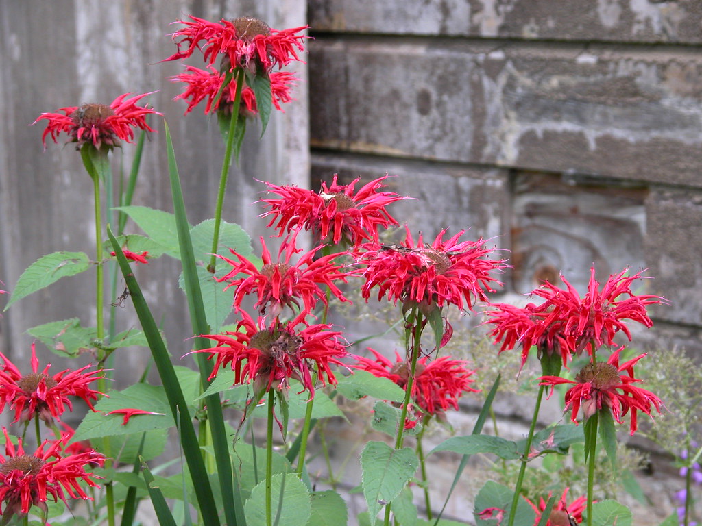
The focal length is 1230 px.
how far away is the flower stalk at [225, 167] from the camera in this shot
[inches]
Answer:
Around 26.8 in
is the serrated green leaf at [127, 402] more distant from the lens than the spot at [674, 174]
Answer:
No
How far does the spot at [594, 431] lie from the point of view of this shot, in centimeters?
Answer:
Around 60.8 cm
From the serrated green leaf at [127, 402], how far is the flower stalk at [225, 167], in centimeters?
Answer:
Around 14.2 cm
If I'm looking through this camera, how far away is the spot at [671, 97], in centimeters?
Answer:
Around 98.4 cm
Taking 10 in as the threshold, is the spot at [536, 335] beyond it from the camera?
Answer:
Yes
